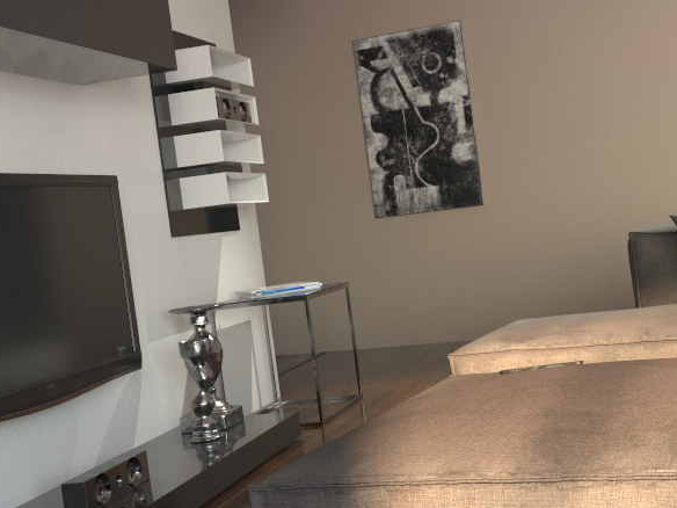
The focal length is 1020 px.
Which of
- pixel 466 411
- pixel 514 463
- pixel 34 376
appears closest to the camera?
pixel 514 463

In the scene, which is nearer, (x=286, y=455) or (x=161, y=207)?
(x=286, y=455)

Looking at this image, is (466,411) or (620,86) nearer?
(466,411)

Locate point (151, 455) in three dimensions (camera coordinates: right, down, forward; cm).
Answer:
(-65, 71, 374)

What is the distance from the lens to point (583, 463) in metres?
1.67

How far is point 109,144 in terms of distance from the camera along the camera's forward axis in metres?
4.01

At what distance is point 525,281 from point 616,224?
0.68 m

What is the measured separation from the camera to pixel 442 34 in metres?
6.40

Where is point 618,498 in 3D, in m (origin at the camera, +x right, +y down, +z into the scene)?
(0.45, 0.39, 1.60)

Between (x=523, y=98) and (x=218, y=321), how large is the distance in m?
2.58

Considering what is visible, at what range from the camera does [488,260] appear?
6.42 m

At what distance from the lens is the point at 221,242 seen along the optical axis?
487cm

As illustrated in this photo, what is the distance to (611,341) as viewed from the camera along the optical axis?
304 centimetres

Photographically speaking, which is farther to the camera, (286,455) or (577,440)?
(286,455)

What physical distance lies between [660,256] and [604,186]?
8.12 feet

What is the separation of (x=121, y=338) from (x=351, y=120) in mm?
3427

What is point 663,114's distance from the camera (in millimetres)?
5848

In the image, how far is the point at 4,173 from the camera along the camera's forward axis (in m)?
3.15

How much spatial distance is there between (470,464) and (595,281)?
455 cm

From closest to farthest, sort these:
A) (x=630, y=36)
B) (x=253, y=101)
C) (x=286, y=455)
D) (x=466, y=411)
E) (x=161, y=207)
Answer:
(x=466, y=411) → (x=286, y=455) → (x=161, y=207) → (x=253, y=101) → (x=630, y=36)

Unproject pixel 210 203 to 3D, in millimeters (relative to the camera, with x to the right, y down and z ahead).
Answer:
(-538, -216, 4471)

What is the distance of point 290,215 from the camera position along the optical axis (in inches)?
277

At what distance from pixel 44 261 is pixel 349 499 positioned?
177 centimetres
